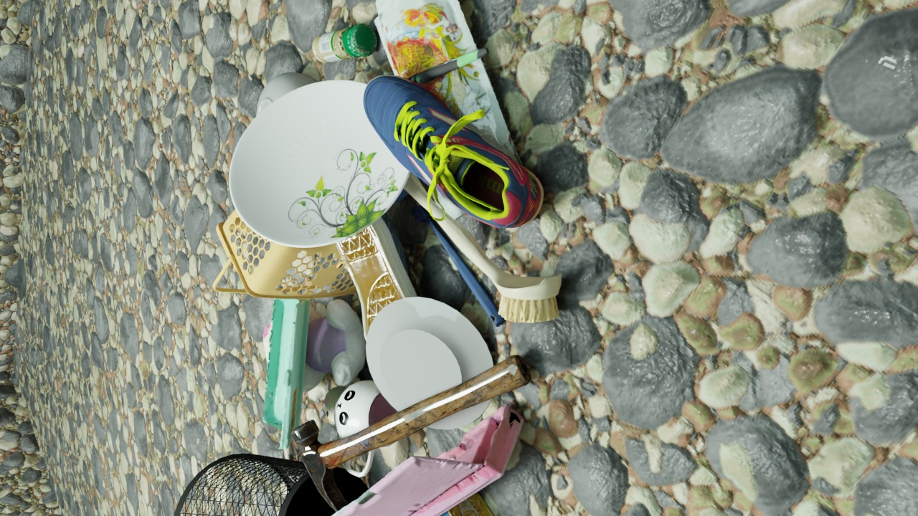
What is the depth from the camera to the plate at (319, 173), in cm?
79.1
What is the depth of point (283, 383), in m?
0.861
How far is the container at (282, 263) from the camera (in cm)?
88.1
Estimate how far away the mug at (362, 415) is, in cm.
86.5
